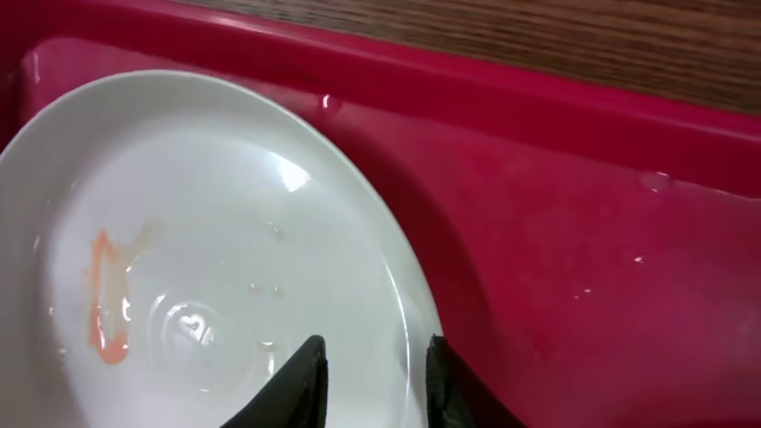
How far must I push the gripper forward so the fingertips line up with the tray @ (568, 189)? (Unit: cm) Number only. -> 2.8
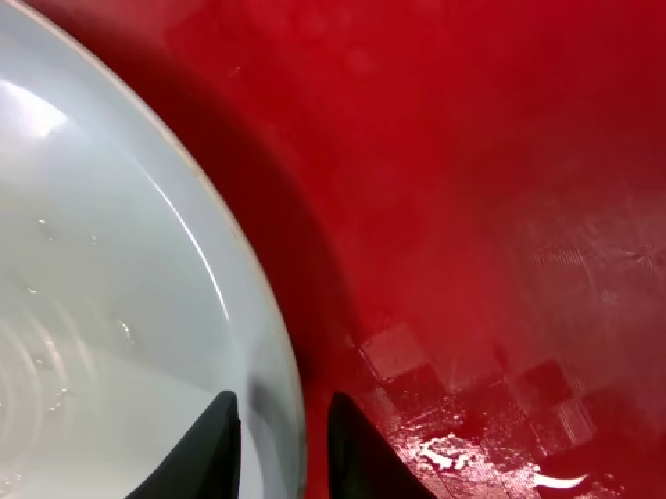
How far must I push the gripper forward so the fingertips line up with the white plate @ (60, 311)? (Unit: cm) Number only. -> 1.7
